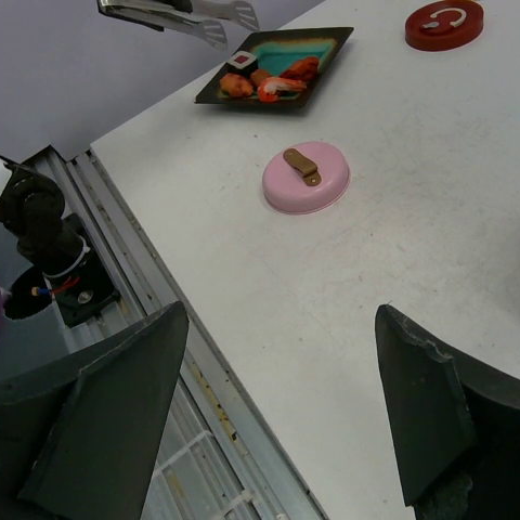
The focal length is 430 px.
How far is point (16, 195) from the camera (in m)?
0.443
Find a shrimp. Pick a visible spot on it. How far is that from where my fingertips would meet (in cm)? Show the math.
Where the fingertips would meet: pixel (280, 313), depth ≈ 14.9 cm
Shrimp: pixel (272, 86), depth ≈ 62.7 cm
Ahead = object depth - fingertip depth = 62.7 - 14.9 = 47.8 cm
Right of the fingertips ≈ -3.2 cm
Down from the fingertips ≈ -28.4 cm
Straight-line distance = √(ahead² + right² + down²) = √(47.8² + (-3.2)² + (-28.4)²) = 55.7 cm
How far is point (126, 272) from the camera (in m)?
0.536
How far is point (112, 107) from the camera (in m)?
0.779
